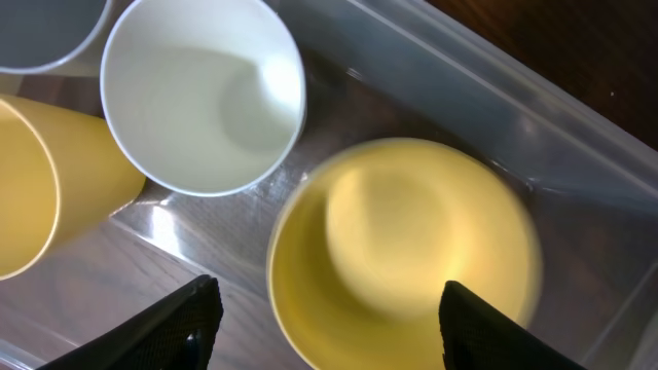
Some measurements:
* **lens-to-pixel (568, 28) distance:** 8 inches
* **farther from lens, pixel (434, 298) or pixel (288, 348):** pixel (288, 348)
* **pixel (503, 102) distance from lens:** 8 inches
